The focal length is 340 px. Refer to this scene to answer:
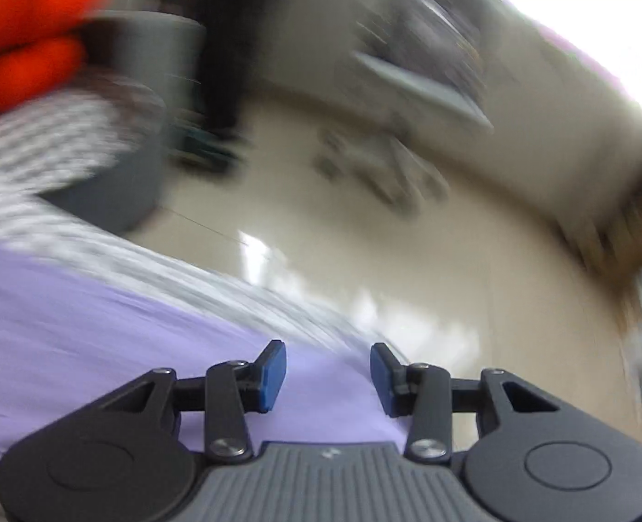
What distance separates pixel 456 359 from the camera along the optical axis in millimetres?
770

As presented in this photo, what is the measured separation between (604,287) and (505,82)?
1.26m

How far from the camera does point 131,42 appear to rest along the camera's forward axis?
43.3 centimetres

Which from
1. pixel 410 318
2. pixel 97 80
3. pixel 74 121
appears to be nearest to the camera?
pixel 74 121

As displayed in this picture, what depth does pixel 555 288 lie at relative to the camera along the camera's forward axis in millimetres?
1220

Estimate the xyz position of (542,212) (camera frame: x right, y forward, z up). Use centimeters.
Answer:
(133.0, 173.7, 29.5)

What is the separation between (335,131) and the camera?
1719 mm

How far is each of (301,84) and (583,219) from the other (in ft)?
5.83

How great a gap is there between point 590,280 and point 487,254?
844 mm

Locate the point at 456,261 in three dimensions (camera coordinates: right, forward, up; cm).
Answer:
(46.3, 110.7, -0.1)

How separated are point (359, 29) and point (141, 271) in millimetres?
1864

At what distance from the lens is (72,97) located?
16.72 inches

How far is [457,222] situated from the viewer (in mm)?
1345

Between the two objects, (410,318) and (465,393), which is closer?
(465,393)

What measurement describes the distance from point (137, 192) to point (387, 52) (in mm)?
976

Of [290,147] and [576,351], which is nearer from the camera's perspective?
[576,351]

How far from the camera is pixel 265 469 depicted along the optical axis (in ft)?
0.17

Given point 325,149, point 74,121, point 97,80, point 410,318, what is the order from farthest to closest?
point 325,149 > point 410,318 > point 97,80 > point 74,121

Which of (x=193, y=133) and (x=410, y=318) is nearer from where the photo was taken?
(x=410, y=318)

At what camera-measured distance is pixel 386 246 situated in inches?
41.23

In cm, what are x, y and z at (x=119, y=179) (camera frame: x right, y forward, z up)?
(-40.5, 59.1, 16.4)

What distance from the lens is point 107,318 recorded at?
6.46 inches

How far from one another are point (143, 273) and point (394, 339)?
0.64 metres
